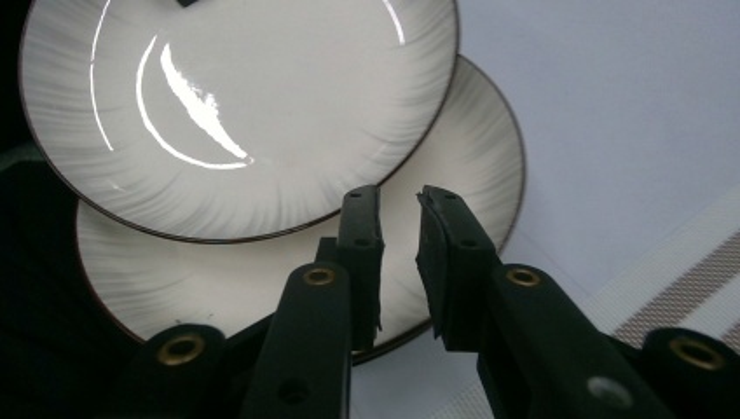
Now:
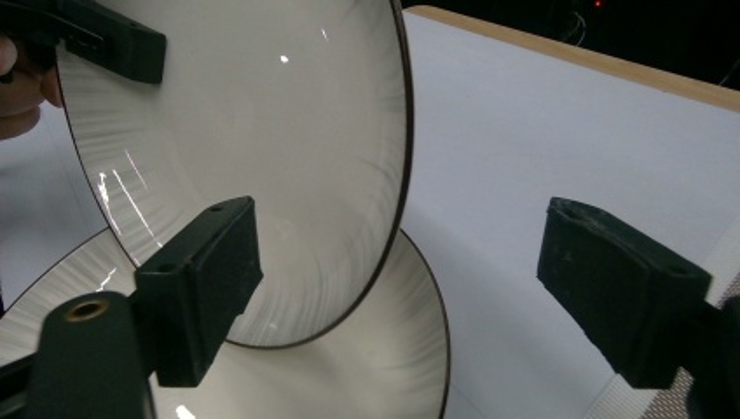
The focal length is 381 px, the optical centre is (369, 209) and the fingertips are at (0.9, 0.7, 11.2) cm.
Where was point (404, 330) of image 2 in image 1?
[473, 166]
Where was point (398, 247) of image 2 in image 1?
[468, 83]
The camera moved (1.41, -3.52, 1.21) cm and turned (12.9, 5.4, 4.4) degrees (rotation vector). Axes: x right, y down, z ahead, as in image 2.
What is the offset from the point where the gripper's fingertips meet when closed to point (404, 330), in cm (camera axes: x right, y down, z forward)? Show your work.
In image 1: (473, 166)
Lens distortion: small
Corrected for the turn = (473, 166) rotated by (-12.9, -5.4, -4.4) degrees = (435, 246)
Parallax in y = 246 - 330 = -84 px
Pixels from centre = 246 - 209 = 37 px
Depth = (focal length * move down - pixels from centre * move ahead) / parallax = (381 * (-3.52) - 37 * 1.21) / (-84) = (-1341.12 - 44.77) / (-84) = -1385.89 / (-84) = 16.5 cm
Right of the camera = (x - centre x) * depth / focal length = (404 - 369) * 16.5 / 381 = 1.5 cm
Down from the camera = (y - centre y) * depth / focal length = (330 - 209) * 16.5 / 381 = 5.2 cm
From the fingertips = (right, down, depth) - fingertips = (1.5, 5.2, 16.5) - (0.9, 0.7, 11.2) = (0.6, 4.5, 5.3) cm
Between the fingers? no
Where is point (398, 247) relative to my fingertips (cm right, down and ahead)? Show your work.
In image 1: (468, 83)
Lens distortion: small
Corrected for the turn = (468, 83) rotated by (-12.9, -5.4, -4.4) degrees = (421, 169)
Parallax in y = 169 - 247 = -78 px
Pixels from centre = 169 - 209 = -40 px
Depth = (focal length * move down - pixels from centre * move ahead) / parallax = (381 * (-3.52) - (-40) * 1.21) / (-78) = (-1341.12 - (-48.4)) / (-78) = -1292.72 / (-78) = 16.6 cm
Right of the camera = (x - centre x) * depth / focal length = (398 - 369) * 16.6 / 381 = 1.3 cm
Down from the camera = (y - centre y) * depth / focal length = (247 - 209) * 16.6 / 381 = 1.7 cm
From the fingertips = (right, down, depth) - fingertips = (1.3, 1.7, 16.6) - (0.9, 0.7, 11.2) = (0.4, 1.0, 5.4) cm
Between the fingers? no
